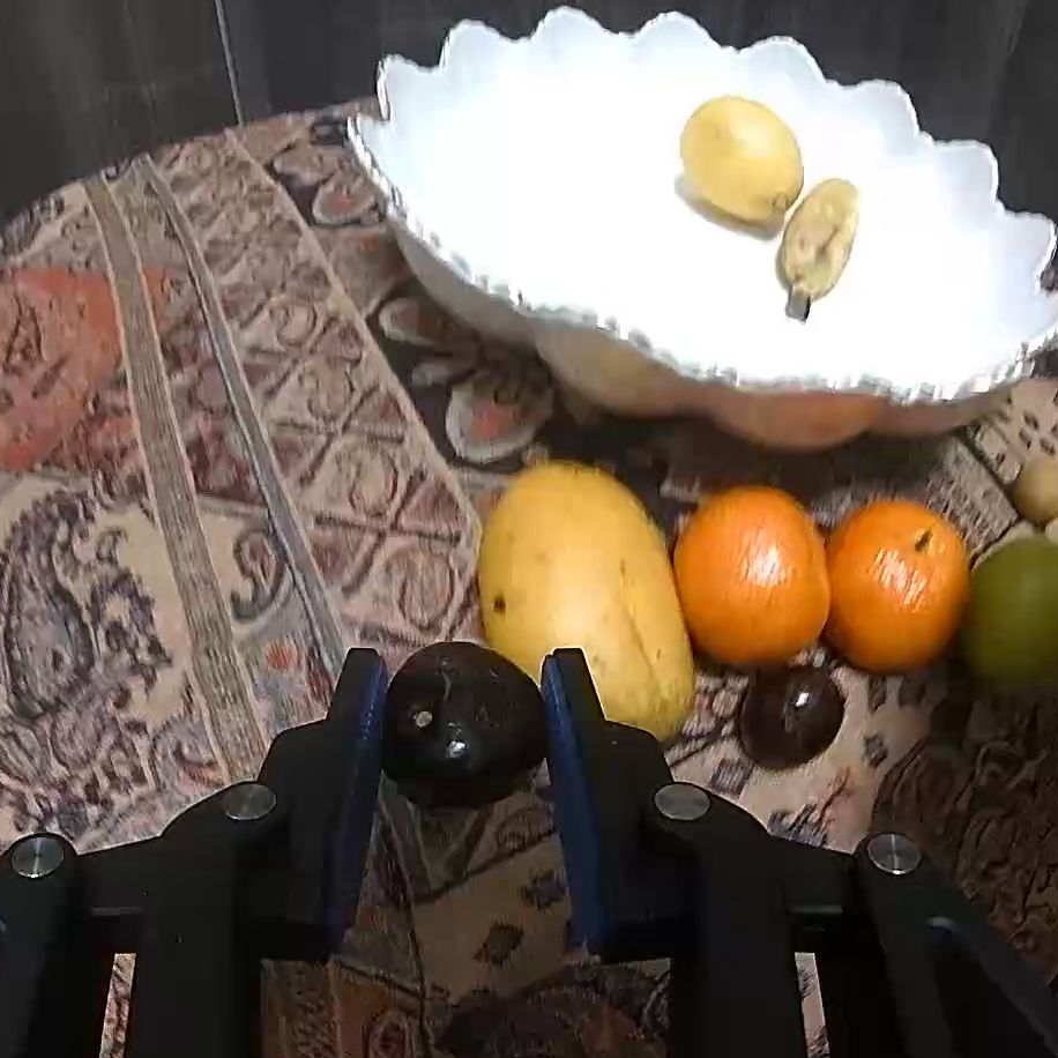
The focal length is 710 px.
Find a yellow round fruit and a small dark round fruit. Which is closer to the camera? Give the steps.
Yellow round fruit: at (571, 557), depth ≈ 16.4 cm
Small dark round fruit: at (468, 728), depth ≈ 10.7 cm
Depths: 10.7 < 16.4
Closer to the camera: small dark round fruit
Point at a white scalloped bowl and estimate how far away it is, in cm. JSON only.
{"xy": [526, 165], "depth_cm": 30.1}
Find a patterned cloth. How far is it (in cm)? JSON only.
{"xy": [179, 447], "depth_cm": 22.5}
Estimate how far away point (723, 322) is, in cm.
25.2
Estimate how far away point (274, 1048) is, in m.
0.120
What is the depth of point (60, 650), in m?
0.178
